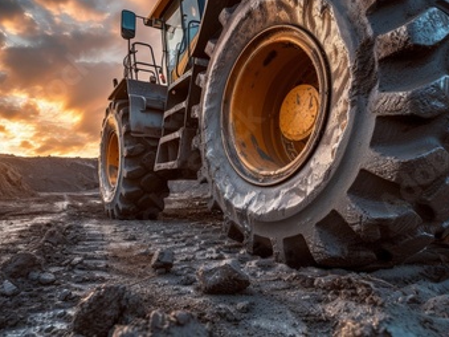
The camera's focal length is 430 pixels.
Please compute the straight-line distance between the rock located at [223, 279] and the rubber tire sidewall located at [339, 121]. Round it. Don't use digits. Eighty-seven centimetres.
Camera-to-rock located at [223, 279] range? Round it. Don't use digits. One hundred sixty-eight centimetres.
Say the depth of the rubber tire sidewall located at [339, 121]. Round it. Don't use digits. One hundred ninety-four centimetres.
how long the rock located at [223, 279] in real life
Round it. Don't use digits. Twenty centimetres.
